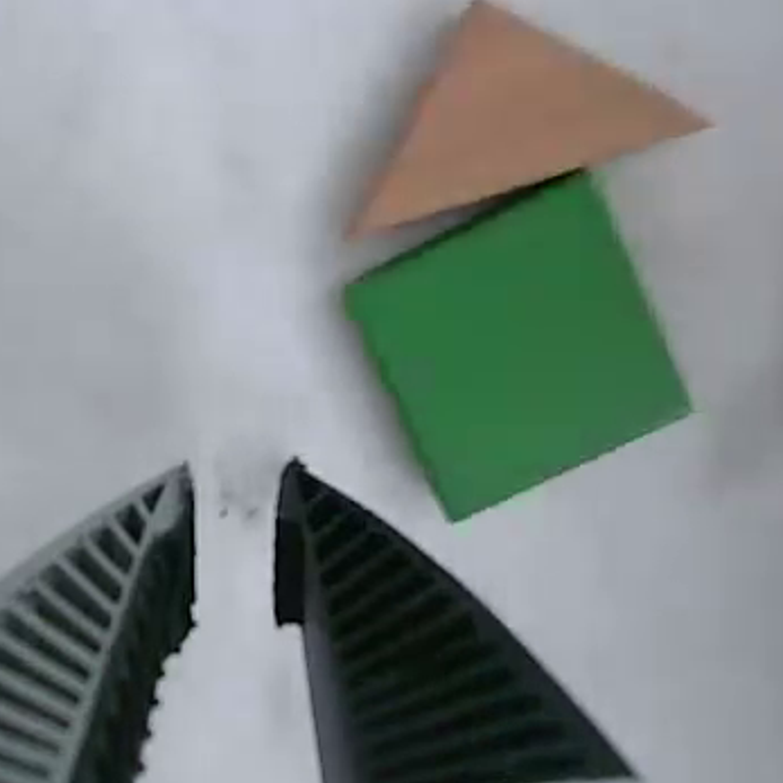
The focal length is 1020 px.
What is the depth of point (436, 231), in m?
0.133
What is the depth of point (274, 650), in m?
0.147
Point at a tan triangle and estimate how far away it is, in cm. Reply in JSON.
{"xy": [517, 107], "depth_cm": 12.5}
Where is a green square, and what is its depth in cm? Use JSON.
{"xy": [513, 337], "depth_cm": 12.8}
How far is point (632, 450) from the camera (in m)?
0.139
